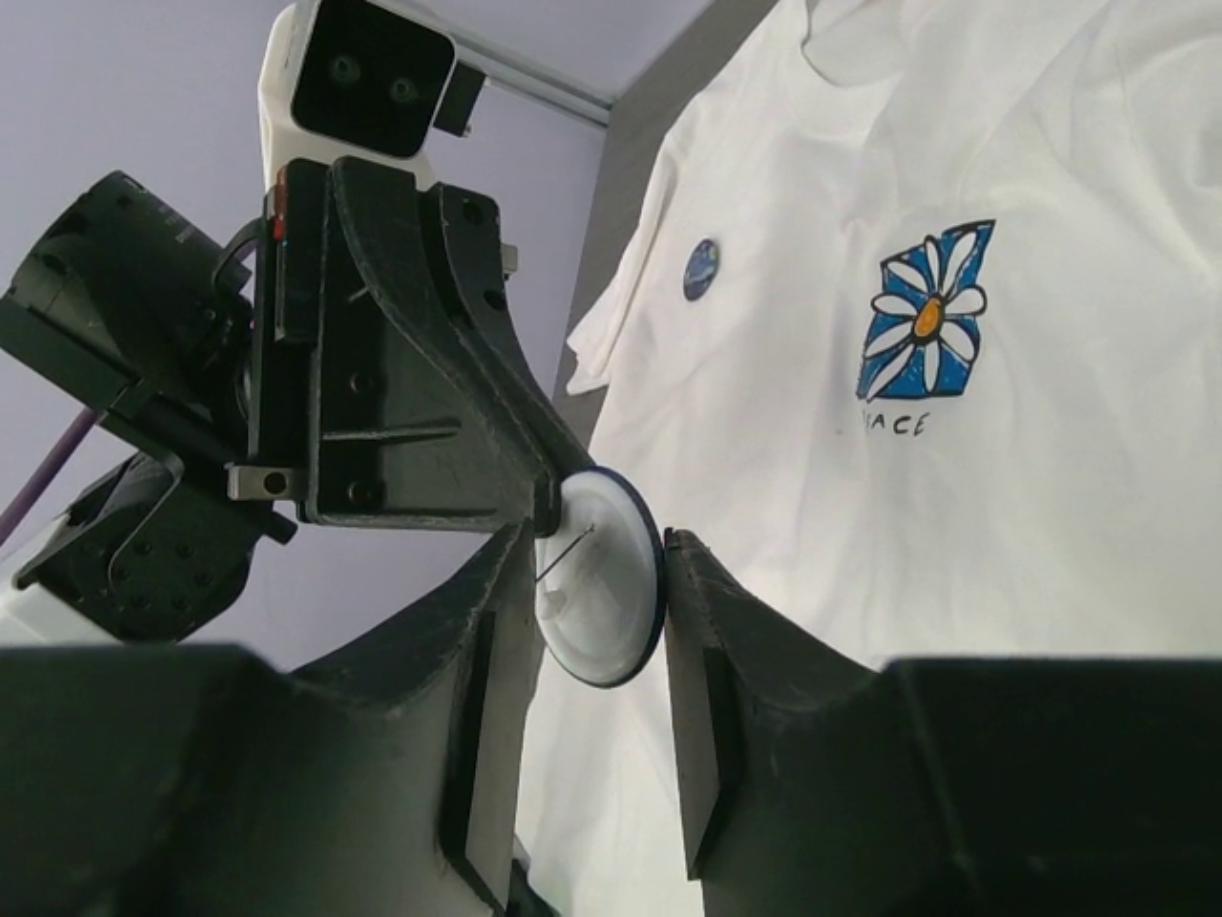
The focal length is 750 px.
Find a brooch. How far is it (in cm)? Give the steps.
Position in the image: (608, 589)
Endpoints: (599, 467), (599, 686)
Span in the image = 686 - 467 = 219 px
True span ~ 4.3 cm
Distance = focal length * true span / span in the image = 750 * 4.3 / 219 = 14.7 cm
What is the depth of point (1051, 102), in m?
0.254
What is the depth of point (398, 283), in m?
0.185
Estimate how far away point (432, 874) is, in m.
0.070
